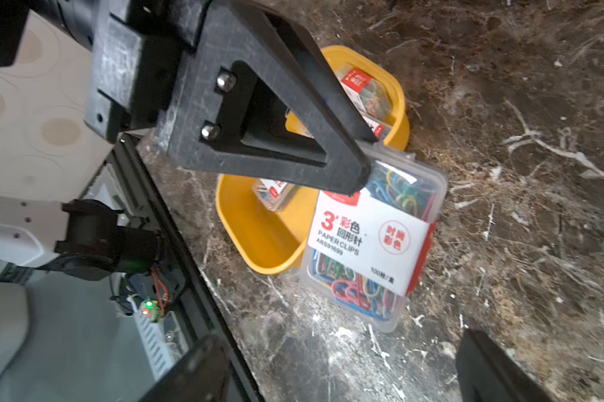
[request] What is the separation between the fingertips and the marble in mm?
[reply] 333 mm.
